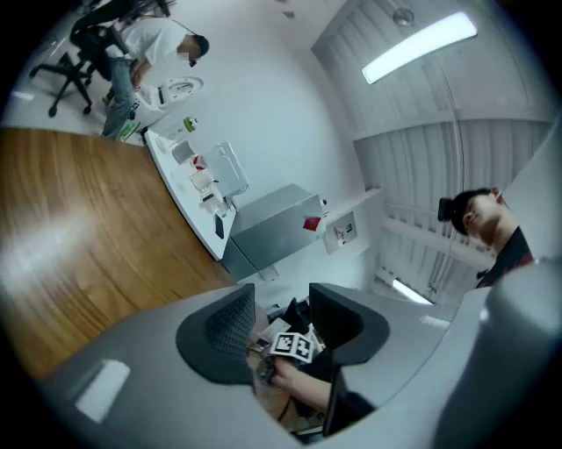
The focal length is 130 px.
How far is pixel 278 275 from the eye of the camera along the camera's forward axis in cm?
180.9

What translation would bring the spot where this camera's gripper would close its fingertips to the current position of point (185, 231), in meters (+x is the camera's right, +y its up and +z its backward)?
(-0.358, 0.020, -0.309)

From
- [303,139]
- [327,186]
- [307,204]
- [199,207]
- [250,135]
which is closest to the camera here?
[199,207]

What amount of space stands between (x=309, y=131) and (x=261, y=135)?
0.635 metres

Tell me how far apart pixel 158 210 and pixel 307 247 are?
171.0 cm

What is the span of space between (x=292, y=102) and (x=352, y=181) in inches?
56.36

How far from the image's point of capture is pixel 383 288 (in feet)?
9.041

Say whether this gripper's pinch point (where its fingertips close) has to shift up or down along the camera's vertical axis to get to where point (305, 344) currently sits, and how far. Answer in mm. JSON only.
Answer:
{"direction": "down", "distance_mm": 271}

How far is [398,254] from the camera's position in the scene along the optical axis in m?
2.181

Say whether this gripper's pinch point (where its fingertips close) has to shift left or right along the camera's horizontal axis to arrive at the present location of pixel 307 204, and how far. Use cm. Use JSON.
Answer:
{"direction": "right", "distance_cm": 21.6}

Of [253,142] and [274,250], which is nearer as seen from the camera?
[274,250]

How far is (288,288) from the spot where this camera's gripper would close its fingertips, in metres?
2.124

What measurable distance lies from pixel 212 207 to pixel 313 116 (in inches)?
68.34

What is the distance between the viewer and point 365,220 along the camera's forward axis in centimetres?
198.3

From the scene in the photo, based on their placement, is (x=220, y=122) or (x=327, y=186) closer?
(x=220, y=122)

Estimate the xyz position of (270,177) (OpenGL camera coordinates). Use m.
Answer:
(-0.152, 0.540, -1.564)

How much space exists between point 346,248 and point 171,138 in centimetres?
236.0

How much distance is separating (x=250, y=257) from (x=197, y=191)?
2.590 ft

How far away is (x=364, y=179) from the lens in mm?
1957

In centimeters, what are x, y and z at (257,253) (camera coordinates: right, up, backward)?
(-23.4, -30.3, -122.0)

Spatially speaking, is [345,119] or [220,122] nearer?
[220,122]

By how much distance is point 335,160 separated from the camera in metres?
1.723

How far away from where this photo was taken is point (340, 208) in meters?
1.906

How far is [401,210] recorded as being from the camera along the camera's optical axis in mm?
1743

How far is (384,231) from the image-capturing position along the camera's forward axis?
88.13 inches

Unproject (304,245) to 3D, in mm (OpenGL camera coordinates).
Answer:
(228, -254, -1368)

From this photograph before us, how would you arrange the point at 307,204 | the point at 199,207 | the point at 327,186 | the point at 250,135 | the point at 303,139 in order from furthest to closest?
the point at 327,186 → the point at 303,139 → the point at 250,135 → the point at 307,204 → the point at 199,207
